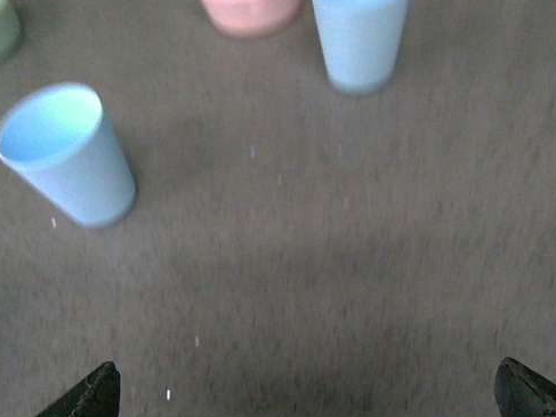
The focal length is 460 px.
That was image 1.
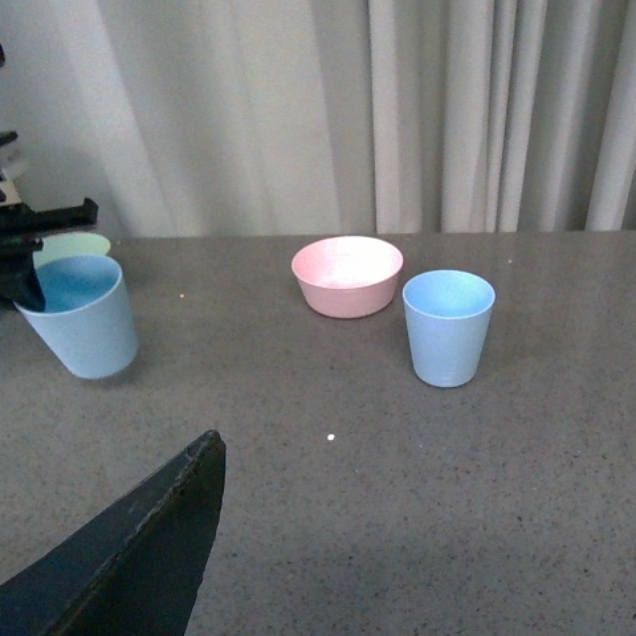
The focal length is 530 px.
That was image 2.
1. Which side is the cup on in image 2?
right
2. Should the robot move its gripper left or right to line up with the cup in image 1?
left
